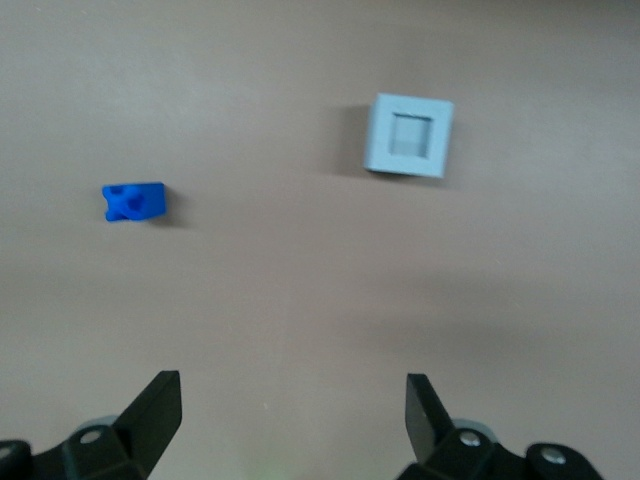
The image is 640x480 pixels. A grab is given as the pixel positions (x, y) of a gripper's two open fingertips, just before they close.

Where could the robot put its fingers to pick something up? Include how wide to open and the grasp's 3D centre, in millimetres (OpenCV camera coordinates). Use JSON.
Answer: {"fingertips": [[129, 176], [136, 227]], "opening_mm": 67, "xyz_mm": [-250, -50, 500]}

